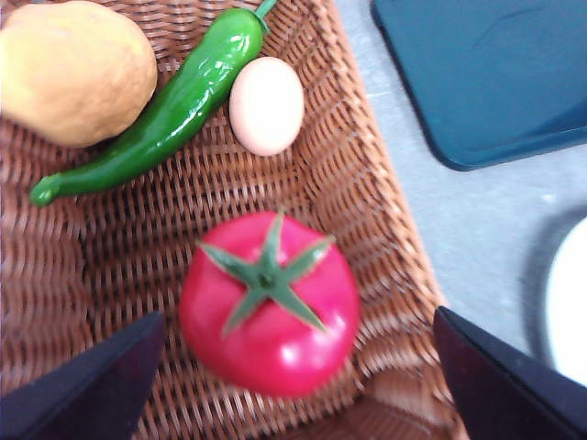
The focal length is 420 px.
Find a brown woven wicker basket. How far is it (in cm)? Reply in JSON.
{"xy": [367, 196], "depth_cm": 21.8}
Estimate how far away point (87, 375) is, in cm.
8.7
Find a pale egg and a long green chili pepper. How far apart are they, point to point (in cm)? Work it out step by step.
Pale egg: pixel (267, 104), depth ≈ 23.2 cm
Long green chili pepper: pixel (160, 114), depth ≈ 23.4 cm
Difference in the image plane ≈ 6.0 cm
Depth difference = 23.4 − 23.2 = 0.2 cm
Straight-line distance = √(difference in the image plane² + depth difference²) = √(6.0² + 0.2²) = 6.0 cm
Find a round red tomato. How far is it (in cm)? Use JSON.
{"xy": [268, 307], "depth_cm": 16.7}
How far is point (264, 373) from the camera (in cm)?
16.7
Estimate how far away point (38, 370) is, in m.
0.178
